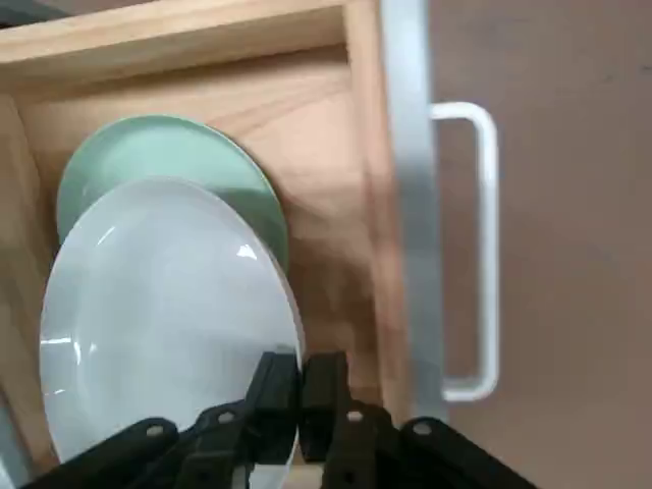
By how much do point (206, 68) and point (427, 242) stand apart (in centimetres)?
19.0

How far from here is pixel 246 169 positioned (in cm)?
26.5

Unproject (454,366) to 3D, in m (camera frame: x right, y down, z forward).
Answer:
(0.163, 0.152, 0.509)

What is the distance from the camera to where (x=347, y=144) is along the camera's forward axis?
0.258 m

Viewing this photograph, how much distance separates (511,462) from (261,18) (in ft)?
2.008

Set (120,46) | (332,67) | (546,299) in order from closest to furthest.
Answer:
1. (120,46)
2. (332,67)
3. (546,299)

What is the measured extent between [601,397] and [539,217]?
0.255 meters

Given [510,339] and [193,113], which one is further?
[510,339]

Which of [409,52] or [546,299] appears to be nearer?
[409,52]

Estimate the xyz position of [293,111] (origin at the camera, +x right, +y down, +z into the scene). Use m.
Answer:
(-0.023, -0.090, 0.258)

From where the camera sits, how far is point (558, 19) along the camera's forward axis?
0.380m

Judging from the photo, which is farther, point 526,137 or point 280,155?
point 526,137

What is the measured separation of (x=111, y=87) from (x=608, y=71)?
0.446m

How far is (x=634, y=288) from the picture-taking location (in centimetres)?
44.7

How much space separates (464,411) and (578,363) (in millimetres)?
155

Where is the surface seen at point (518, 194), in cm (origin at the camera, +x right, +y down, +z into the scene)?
(20.9, -6.1, 43.4)

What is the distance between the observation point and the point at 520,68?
15.64 inches

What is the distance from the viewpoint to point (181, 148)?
0.877 feet

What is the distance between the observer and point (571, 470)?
532 mm

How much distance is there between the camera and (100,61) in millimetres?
216

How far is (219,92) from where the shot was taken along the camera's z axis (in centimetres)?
26.0

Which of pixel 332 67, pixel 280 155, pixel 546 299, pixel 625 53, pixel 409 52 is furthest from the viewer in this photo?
pixel 546 299

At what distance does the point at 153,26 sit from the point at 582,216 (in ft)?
1.456
